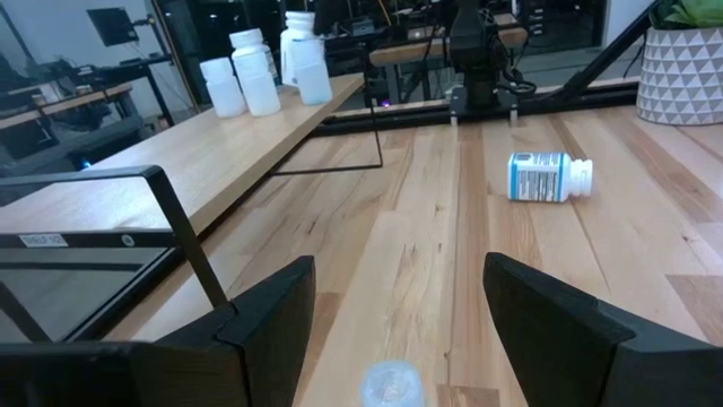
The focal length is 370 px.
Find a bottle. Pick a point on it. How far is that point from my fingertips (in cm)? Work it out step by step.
Where the fingertips would meet: pixel (399, 271), depth: about 11.0 cm
Bottle: pixel (548, 176), depth: about 39.2 cm
Ahead = object depth - fingertip depth = 39.2 - 11.0 = 28.2 cm
Right of the fingertips: about 18.7 cm
Down from the fingertips: about -5.2 cm
Distance = sqrt(ahead^2 + right^2 + down^2) = sqrt(28.2^2 + 18.7^2 + (-5.2)^2) = 34.2 cm
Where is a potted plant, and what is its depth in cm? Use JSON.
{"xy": [681, 79], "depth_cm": 48.9}
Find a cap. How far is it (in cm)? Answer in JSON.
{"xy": [250, 37], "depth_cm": 38.6}
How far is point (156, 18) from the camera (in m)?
3.381
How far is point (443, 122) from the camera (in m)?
0.718
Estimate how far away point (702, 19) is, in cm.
46.1
